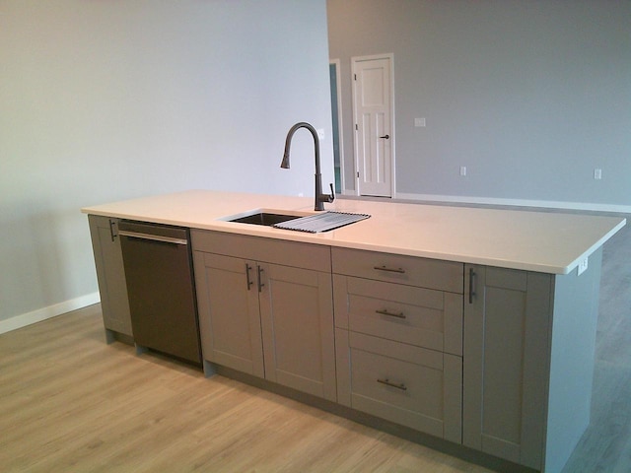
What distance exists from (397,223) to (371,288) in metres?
0.40

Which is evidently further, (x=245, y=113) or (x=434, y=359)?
(x=245, y=113)

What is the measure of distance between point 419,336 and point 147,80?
3.33 metres

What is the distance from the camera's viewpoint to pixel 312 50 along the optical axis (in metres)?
5.89

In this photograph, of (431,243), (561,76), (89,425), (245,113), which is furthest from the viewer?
(561,76)

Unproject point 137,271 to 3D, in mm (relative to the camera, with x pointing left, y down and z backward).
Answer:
(994, 196, -3037)

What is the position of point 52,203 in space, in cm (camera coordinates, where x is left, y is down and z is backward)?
(186, -23, -385)

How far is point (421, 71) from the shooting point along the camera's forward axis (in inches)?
300

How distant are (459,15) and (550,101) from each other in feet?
5.44

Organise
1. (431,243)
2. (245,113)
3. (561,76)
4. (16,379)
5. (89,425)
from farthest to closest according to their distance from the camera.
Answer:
(561,76)
(245,113)
(16,379)
(89,425)
(431,243)

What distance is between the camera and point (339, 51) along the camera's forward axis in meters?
8.27

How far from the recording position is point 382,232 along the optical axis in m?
2.25

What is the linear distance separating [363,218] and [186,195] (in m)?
1.56

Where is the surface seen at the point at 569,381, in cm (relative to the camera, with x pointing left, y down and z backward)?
(-93, 54, -200)

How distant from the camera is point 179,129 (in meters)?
4.68

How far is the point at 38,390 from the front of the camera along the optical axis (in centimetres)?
286

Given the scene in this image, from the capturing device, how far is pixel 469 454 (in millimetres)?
2092

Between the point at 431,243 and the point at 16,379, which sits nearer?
the point at 431,243

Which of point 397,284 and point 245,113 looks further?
point 245,113

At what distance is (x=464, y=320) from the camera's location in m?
1.93

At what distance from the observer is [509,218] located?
2.41 metres

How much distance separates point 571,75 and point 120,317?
19.5ft

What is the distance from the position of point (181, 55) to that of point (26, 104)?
1429 mm
